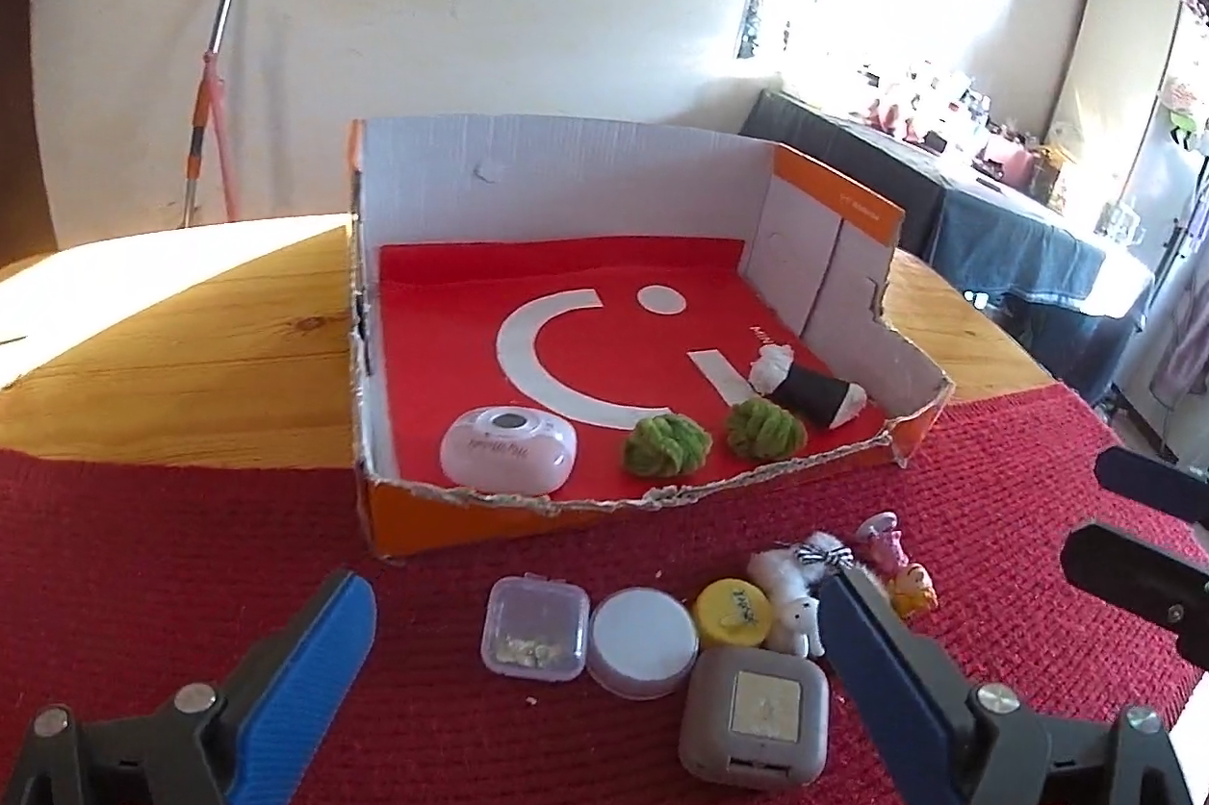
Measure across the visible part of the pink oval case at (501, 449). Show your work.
Actual size ≈ 5.0 cm
Opposite edges: (440, 446), (576, 454)
Apparent size = √((576 - 440)² + (454 - 446)²) = 136 px
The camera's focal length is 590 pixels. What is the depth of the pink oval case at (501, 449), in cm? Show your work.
Distance = focal length · actual size / apparent size = 590 · 5.0 / 136 = 21.7 cm
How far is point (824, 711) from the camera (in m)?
0.160
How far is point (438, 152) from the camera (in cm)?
29.6
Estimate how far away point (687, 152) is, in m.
0.346
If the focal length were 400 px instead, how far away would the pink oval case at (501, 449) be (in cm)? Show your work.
Distance = focal length · actual size / apparent size = 400 · 5.0 / 136 = 14.7 cm
